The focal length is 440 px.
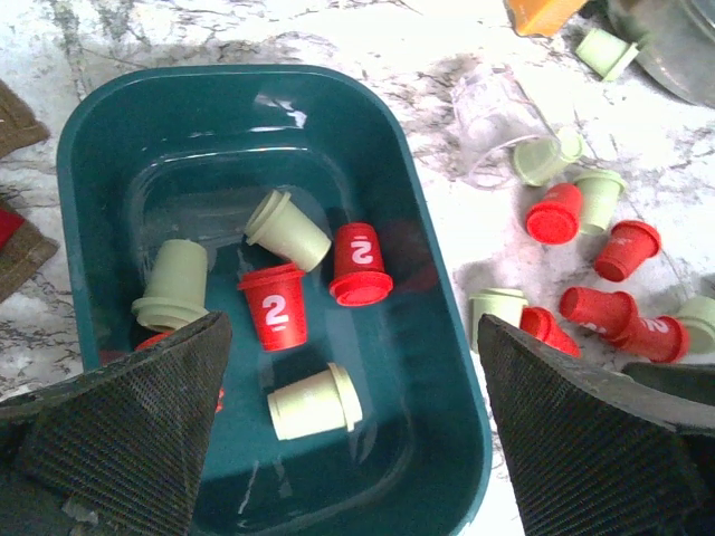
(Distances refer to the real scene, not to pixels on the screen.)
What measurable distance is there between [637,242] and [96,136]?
0.353 meters

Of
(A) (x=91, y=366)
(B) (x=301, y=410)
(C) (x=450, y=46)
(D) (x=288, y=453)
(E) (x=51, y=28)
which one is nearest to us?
(A) (x=91, y=366)

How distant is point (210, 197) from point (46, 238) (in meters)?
0.086

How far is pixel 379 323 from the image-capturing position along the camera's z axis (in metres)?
0.266

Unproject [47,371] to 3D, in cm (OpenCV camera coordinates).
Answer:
(-15.3, 5.0, 21.3)

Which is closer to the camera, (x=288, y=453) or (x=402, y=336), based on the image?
(x=288, y=453)

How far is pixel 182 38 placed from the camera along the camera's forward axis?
279mm

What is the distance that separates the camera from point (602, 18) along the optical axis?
409mm

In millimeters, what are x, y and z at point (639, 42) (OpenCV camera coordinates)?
(250, -201, 383)

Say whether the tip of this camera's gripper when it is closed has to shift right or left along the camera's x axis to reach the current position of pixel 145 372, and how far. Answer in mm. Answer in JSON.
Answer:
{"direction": "left", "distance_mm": 40}

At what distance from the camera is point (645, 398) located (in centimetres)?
7.7

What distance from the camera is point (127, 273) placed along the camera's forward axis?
0.228 meters

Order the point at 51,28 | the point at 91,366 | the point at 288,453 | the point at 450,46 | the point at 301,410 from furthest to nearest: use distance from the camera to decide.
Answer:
the point at 450,46 > the point at 51,28 > the point at 288,453 > the point at 301,410 > the point at 91,366

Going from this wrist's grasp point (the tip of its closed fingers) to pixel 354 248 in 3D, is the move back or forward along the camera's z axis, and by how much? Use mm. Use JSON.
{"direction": "forward", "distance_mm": 100}

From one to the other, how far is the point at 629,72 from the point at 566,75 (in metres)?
0.082

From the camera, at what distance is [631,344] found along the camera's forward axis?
306mm

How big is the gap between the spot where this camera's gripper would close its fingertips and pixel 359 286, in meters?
0.093

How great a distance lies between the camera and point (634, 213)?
36.9 centimetres

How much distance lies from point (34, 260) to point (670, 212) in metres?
0.475

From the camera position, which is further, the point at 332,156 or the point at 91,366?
the point at 332,156

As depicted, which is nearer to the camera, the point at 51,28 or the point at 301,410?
the point at 301,410

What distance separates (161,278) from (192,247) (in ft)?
0.075

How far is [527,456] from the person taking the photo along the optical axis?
4.12 inches

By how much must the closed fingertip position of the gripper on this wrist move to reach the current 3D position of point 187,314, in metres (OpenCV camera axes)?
(-0.074, 0.003, 0.057)

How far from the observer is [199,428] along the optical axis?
4.87 inches

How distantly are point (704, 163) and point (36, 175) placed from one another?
54.1 centimetres

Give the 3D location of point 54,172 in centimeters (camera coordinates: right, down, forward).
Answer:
(-16.6, -5.3, 23.7)
